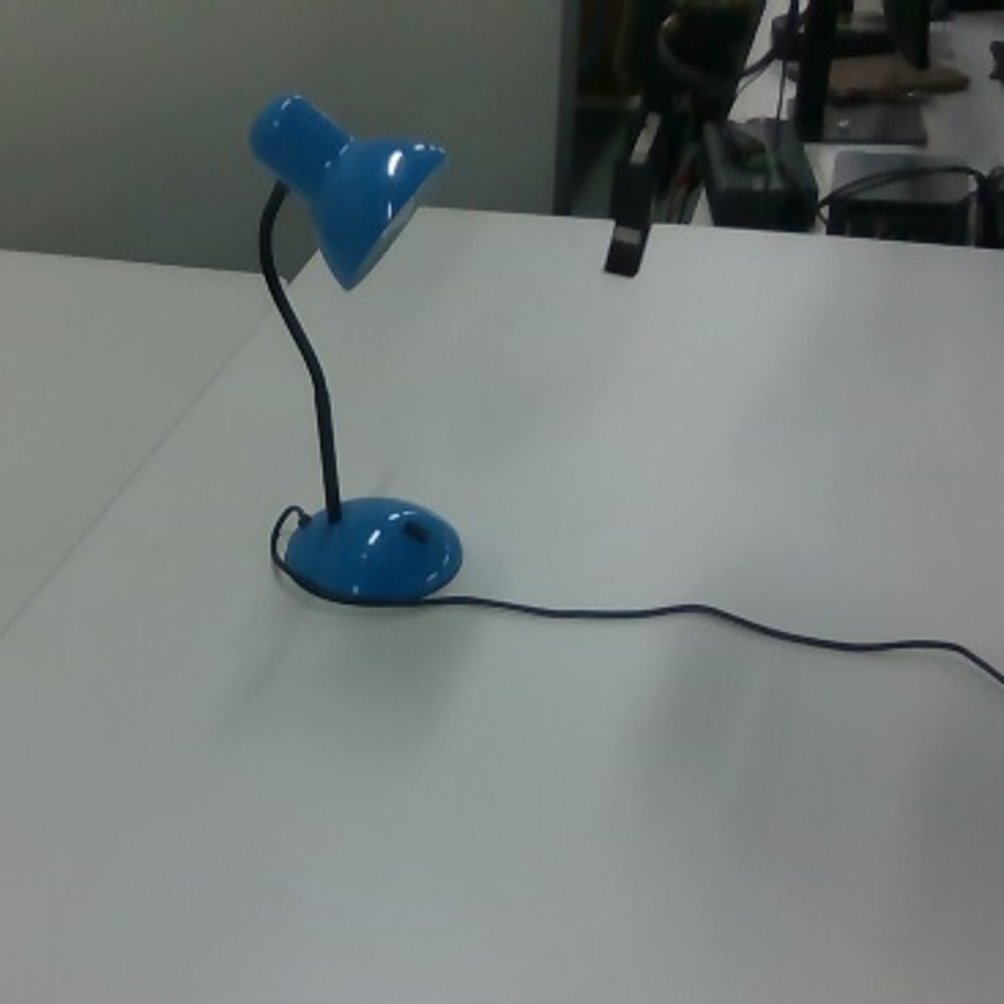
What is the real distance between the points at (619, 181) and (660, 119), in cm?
4.4
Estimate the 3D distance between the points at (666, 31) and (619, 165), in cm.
8.0
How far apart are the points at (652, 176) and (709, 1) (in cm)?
10.3
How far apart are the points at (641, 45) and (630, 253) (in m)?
0.134
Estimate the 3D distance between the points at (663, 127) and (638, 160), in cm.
2.6
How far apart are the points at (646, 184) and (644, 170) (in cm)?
1.0
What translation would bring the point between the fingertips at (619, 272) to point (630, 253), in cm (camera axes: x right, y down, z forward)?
0.2, -0.7, -2.4
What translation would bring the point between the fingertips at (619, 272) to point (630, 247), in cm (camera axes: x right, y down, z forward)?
0.1, -1.0, -2.6
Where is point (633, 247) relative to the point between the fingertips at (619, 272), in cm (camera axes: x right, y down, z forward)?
0.3, -1.0, -2.7
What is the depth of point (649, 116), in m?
1.021
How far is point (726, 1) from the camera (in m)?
0.972
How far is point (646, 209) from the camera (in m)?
1.042
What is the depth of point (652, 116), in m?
1.019
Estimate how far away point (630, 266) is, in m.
1.097
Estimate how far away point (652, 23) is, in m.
0.997
